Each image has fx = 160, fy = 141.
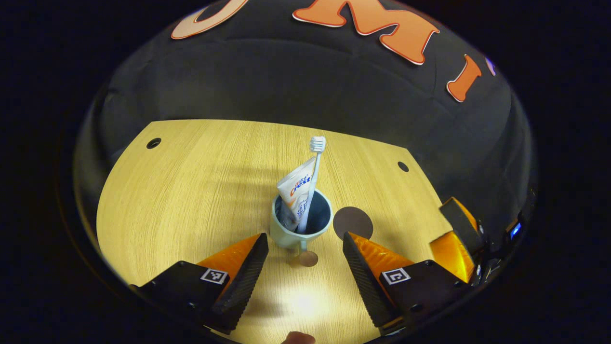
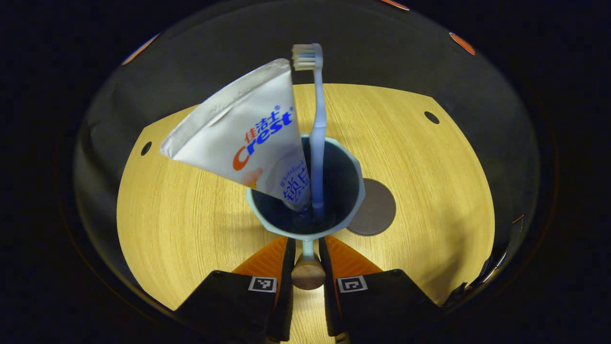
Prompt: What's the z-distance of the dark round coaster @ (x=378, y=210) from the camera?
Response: Approximately 227mm.

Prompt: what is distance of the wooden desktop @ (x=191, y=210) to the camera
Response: Approximately 233mm.

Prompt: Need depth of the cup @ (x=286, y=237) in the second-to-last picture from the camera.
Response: Approximately 175mm.

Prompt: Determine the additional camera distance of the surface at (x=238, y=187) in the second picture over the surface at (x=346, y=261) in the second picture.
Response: Approximately 169mm.

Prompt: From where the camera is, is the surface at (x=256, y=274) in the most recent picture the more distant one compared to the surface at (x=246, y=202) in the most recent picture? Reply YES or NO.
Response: NO.

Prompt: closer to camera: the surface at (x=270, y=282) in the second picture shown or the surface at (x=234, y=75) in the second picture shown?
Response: The surface at (x=270, y=282) in the second picture shown.

